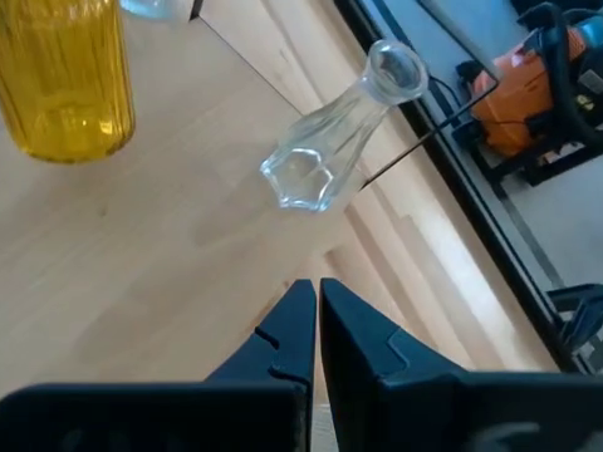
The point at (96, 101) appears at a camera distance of 18.3 cm.
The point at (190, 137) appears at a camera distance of 29.2 cm.
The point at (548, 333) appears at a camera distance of 43.2 cm.
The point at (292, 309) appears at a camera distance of 8.4 cm.
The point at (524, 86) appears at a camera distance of 162.6 cm.
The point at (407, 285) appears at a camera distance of 38.9 cm.
